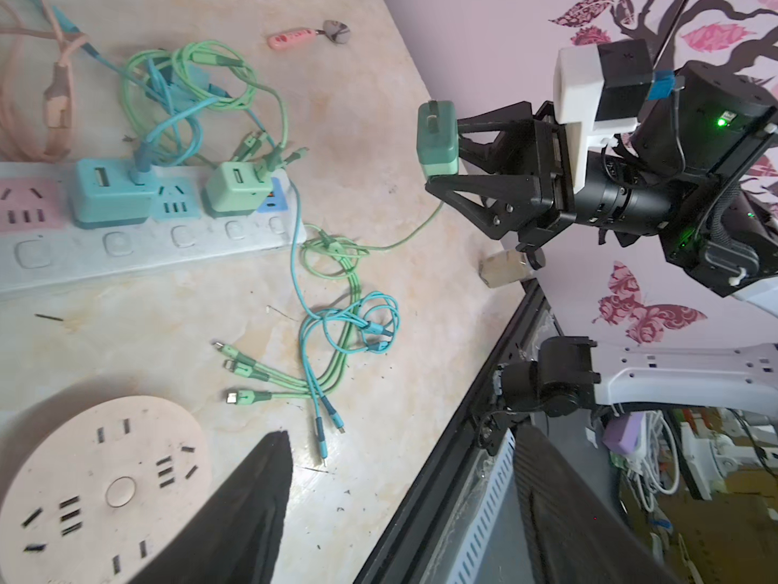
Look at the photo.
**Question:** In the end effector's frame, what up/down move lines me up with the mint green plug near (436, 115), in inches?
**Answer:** The gripper's vertical error to the mint green plug near (436, 115), expressed in its own frame, is 2.0 inches up.

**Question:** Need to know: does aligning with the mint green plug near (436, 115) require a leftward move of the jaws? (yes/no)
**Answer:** no

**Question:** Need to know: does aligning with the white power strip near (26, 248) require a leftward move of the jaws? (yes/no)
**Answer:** yes

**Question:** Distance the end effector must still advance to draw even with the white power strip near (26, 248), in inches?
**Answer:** 5.2 inches or so.

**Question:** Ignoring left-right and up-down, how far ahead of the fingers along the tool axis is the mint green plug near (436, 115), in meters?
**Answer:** The mint green plug near (436, 115) is 0.204 meters ahead.

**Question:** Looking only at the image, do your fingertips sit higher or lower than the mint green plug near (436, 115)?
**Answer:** The fingertips are lower in the image.

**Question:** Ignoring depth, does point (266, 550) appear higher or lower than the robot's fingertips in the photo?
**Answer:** In the photo, point (266, 550) appears lower than the robot's fingertips.

